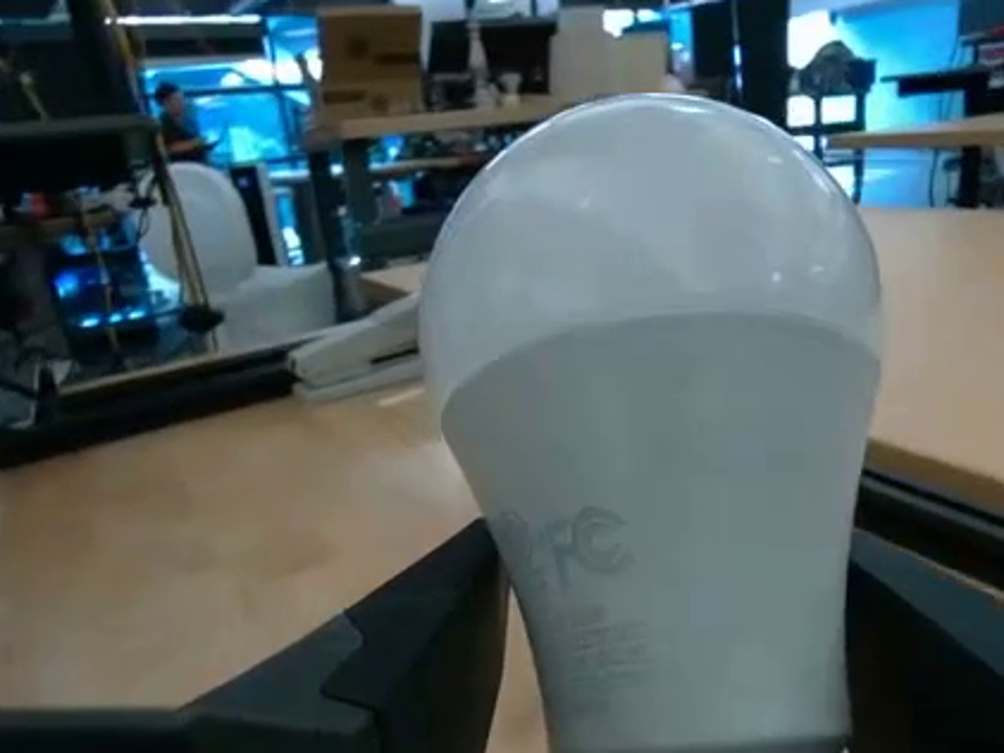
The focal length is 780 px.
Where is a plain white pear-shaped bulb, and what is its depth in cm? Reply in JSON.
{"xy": [647, 408], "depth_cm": 7.6}
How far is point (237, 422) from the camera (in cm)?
47.5
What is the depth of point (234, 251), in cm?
202.0
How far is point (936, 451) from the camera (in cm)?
34.5
